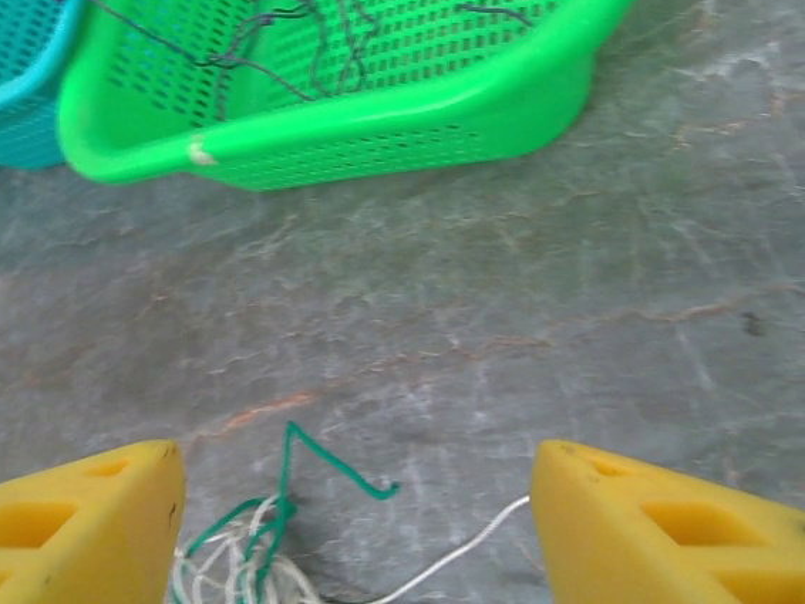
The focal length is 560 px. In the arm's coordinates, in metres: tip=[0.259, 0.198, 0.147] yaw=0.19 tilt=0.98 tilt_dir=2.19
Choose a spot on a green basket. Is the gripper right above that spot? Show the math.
Green basket: at (461, 85)
Spot straight below the gripper: (553, 480)
Error right in the image ≈ 0.013 m, ignoring height (the point only appears left of the landing spot because of the viewpoint)
Error up in the image ≈ 0.098 m
Image right, in the arm's axes = (cos(yaw), sin(yaw)) = (cos(0.19), sin(0.19)) = (0.982, 0.189)
Image up, in the arm's axes = (-sin(yaw), cos(yaw)) = (-0.189, 0.982)
Move = error right · image right + error up · image up = 0.013 · (0.982, 0.189) + 0.098 · (-0.189, 0.982) = (-0.006, 0.099) m
Goal = tip + move = (0.259, 0.198) + (-0.006, 0.099) = (0.253, 0.297) m
Distance to move = √((-0.006)² + 0.099²) = 0.099 m
Lined up (within 0.02 m)? 0.099 ≥ 0.02, so no
